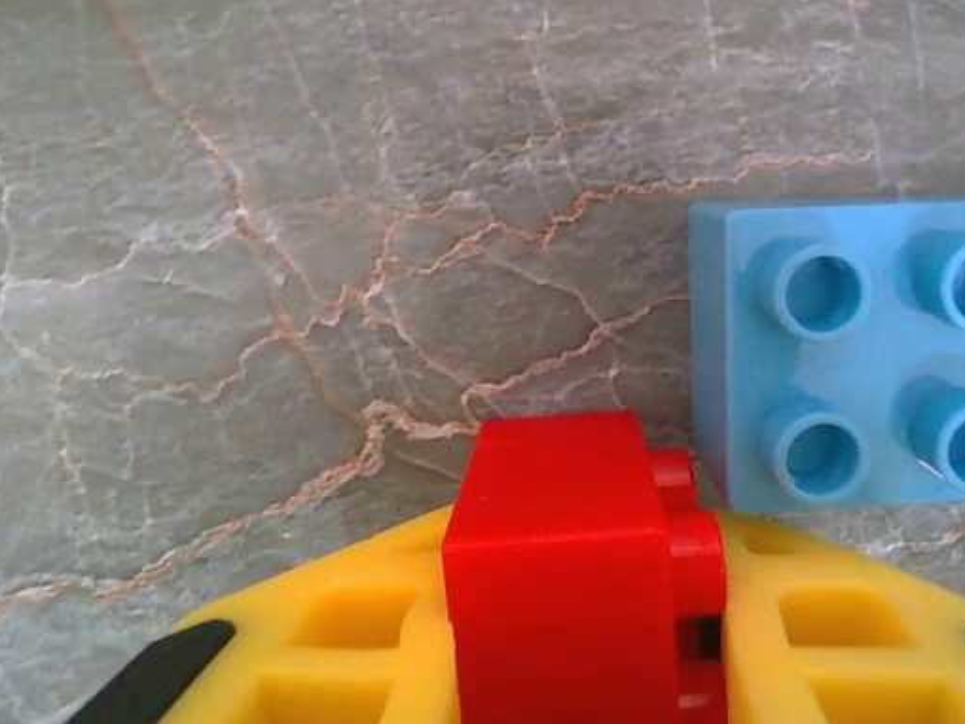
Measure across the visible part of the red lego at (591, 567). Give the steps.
Physical size ≈ 2.5 cm
Edges: (444, 570), (725, 566)
Size in pixels = √((725 - 444)² + (570 - 566)²) = 281 px
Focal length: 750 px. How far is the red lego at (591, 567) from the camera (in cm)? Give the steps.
Depth = focal length × physical size / size in pixels = 750 × 2.5 / 281 = 6.7 cm
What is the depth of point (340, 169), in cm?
8.8
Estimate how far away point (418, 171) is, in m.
0.09
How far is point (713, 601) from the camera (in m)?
0.07
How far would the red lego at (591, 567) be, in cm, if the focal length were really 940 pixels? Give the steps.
Depth = focal length × physical size / size in pixels = 940 × 2.5 / 281 = 8.4 cm
